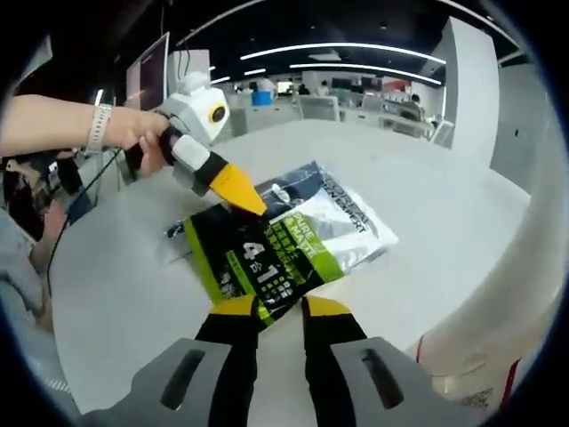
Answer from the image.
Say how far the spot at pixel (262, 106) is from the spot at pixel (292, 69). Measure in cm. It comes to 303.9 centimeters.
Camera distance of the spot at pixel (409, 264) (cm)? It's about 13.8 centimeters away.
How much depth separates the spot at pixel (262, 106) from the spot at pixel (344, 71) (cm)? It's 129.0 centimeters deeper.
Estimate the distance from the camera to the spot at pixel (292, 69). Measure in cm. The depth is 415.5 centimeters.
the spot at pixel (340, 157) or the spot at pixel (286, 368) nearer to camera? The spot at pixel (286, 368), by the look of it.
